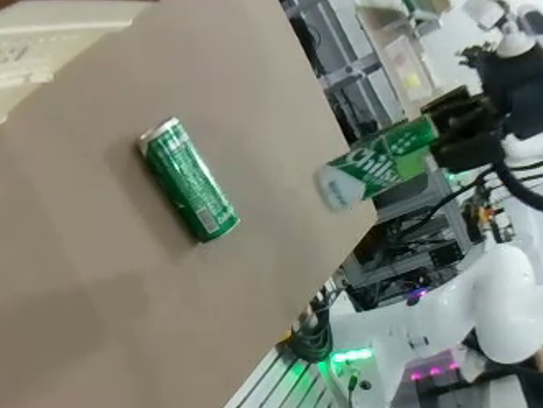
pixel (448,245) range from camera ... 268.2 centimetres
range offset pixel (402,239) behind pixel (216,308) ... 207.4 centimetres
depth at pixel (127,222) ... 64.1 centimetres
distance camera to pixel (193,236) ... 72.9 centimetres
